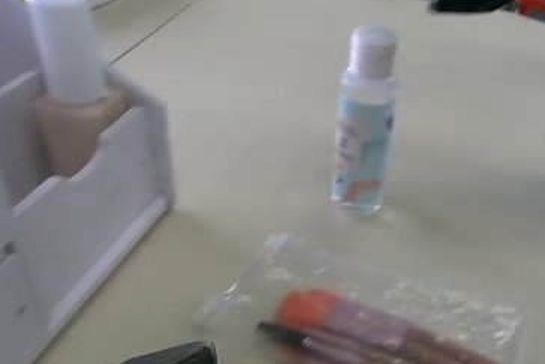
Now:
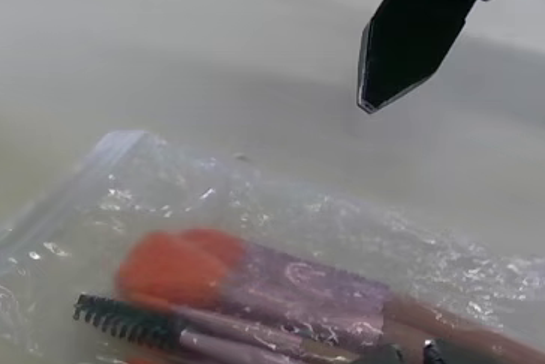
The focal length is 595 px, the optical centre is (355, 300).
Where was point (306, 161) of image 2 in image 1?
[377, 249]
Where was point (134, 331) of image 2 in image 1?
[282, 339]
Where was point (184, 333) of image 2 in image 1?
[304, 340]
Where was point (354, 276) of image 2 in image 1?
[394, 316]
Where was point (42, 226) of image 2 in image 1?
[242, 287]
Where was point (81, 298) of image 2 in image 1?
[259, 323]
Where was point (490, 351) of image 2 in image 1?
[461, 358]
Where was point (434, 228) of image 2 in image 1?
[447, 290]
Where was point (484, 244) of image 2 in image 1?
[475, 300]
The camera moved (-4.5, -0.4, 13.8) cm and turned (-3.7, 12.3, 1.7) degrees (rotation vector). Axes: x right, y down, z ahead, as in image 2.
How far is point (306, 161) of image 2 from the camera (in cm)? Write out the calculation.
Match in image 1: (377, 249)
Lens distortion: small
With the camera's turn undone = (377, 249) rotated by (3.7, -12.3, -1.7) degrees = (246, 210)
Parallax in x = 246 − 306 = -60 px
Pixels from centre = 246 − 355 = -109 px
Depth = (focal length × move right − pixels from centre × move ahead) / parallax = (595 × (-4.5) − (-109) × 13.8) / (-60) = (-2677.5 − (-1504.2)) / (-60) = -1173.3 / (-60) = 19.6 cm
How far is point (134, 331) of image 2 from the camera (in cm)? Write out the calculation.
Match in image 1: (282, 339)
Lens distortion: small
With the camera's turn undone = (282, 339) rotated by (3.7, -12.3, -1.7) degrees = (148, 306)
Parallax in y = 306 − 331 = -25 px
Pixels from centre = 306 − 300 = 6 px
Depth = (focal length × move down − pixels from centre × move ahead) / parallax = (595 × (-0.4) − 6 × 13.8) / (-25) = (-238 − 82.8) / (-25) = -320.8 / (-25) = 12.8 cm
